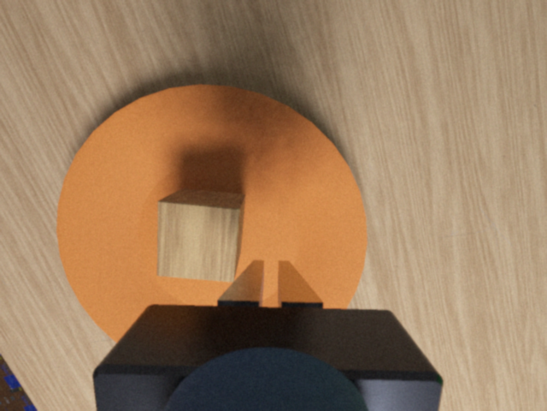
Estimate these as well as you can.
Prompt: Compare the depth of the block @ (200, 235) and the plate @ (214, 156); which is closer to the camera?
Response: block

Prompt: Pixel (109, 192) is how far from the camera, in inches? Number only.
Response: 7.9

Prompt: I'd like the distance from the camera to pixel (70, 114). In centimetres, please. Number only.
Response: 20.1

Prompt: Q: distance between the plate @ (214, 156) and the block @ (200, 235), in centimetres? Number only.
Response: 6.8

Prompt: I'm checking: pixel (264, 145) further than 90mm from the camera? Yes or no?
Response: yes

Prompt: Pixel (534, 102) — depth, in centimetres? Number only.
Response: 20.8

